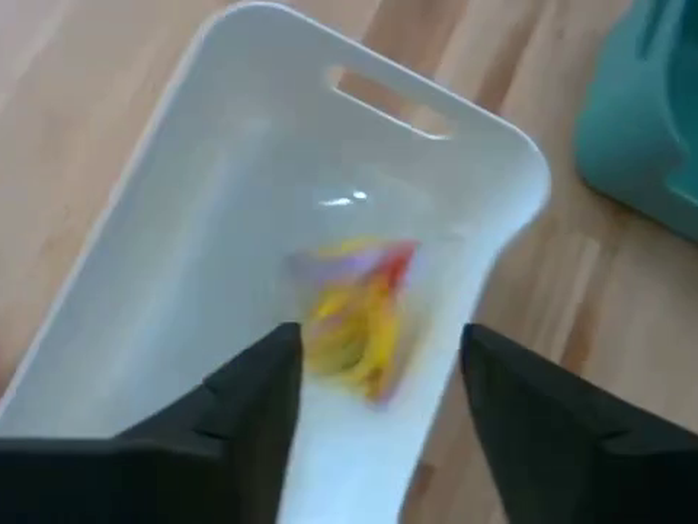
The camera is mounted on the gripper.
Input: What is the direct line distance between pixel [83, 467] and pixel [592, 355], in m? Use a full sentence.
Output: In the real scene, pixel [83, 467] and pixel [592, 355] are separated by 0.281 m, point to point.
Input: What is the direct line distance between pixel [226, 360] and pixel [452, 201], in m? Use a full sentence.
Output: In the real scene, pixel [226, 360] and pixel [452, 201] are separated by 0.135 m, point to point.
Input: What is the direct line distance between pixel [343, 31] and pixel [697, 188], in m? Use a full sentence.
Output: In the real scene, pixel [343, 31] and pixel [697, 188] are separated by 0.234 m, point to point.
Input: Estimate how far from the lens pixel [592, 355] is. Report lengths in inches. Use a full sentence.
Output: Pixel [592, 355] sits 10.4 in from the camera.
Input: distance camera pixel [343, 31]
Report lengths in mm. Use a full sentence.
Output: Pixel [343, 31] has a depth from the camera of 257 mm.
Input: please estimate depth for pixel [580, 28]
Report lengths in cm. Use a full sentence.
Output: The distance from the camera to pixel [580, 28] is 28.9 cm.
